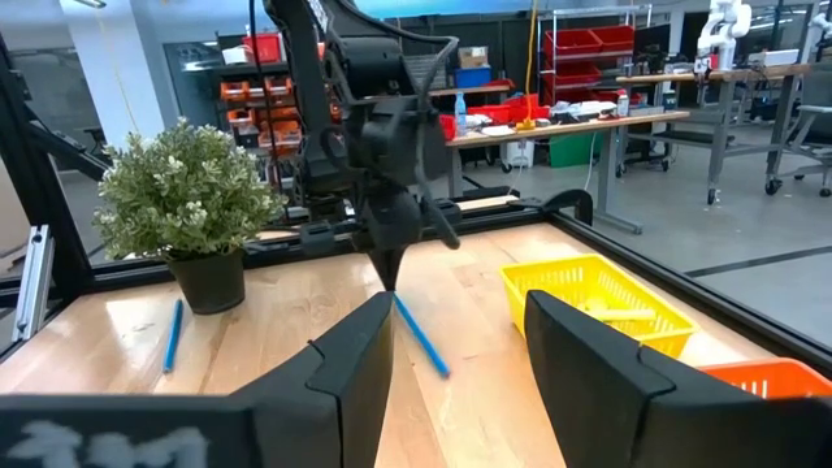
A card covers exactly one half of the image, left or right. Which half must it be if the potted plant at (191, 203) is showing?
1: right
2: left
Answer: 1
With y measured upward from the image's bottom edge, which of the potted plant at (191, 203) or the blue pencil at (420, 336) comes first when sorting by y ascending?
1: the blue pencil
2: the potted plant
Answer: 1
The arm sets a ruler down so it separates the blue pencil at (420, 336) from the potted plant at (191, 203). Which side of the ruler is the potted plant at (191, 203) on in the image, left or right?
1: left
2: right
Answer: 1
